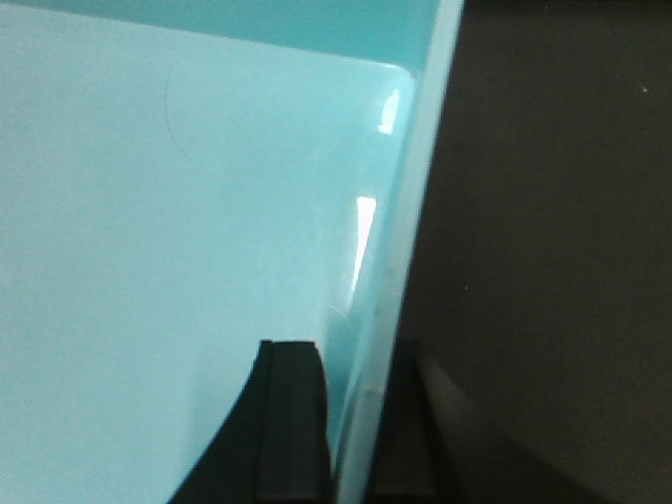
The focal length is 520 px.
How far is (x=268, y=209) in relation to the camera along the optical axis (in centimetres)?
19.1

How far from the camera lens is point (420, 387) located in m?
0.09

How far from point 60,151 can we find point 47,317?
0.06 meters

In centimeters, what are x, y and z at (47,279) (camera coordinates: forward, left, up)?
(19.1, 10.6, -1.6)

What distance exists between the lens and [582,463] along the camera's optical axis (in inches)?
16.18

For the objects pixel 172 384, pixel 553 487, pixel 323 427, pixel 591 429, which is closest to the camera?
pixel 553 487

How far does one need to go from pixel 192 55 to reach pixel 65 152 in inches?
2.41

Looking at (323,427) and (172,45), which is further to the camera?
(172,45)

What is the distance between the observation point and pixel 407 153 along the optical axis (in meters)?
0.12

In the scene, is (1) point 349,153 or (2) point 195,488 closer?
(2) point 195,488

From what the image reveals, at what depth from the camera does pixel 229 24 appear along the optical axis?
19.5cm

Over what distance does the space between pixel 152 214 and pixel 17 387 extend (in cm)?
7.7

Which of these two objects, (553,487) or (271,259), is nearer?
(553,487)

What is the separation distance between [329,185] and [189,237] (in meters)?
0.06

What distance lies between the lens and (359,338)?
0.17 m

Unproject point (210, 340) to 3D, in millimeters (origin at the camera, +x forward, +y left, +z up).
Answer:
(183, 44, -37)

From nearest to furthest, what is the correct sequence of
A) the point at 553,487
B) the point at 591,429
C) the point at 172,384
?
the point at 553,487
the point at 172,384
the point at 591,429

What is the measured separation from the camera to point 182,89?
200 millimetres

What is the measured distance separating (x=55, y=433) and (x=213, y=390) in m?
0.06

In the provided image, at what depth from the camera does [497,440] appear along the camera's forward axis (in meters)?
0.08

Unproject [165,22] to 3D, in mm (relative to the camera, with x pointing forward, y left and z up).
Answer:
(202, 66, 83)

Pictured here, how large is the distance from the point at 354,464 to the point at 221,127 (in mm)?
145

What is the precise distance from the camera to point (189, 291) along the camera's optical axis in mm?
186
